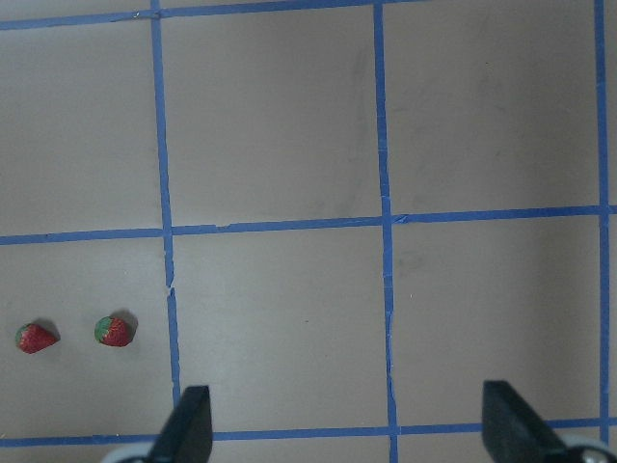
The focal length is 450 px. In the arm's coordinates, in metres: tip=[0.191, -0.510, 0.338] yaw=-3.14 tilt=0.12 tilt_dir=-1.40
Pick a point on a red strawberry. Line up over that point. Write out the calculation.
Red strawberry: pixel (33, 338)
Where the gripper would land: (330, 288)
Gap right in the image ≈ -0.322 m
Gap up in the image ≈ -0.045 m
Image right, in the arm's axes = (cos(yaw), sin(yaw)) = (cos(-3.14), sin(-3.14)) = (-1.000, -0.002)
Image up, in the arm's axes = (-sin(yaw), cos(yaw)) = (0.002, -1.000)
Move = gap right × image right + gap up × image up = -0.322 × (-1.000, -0.002) + (-0.045) × (0.002, -1.000) = (0.322, 0.046) m
Goal = tip + move = (0.191, -0.510) + (0.322, 0.046) = (0.513, -0.464) m
Distance to move = √(0.322² + 0.046²) = 0.325 m
Already lined up (within 0.02 m)? 0.325 ≥ 0.02, so no
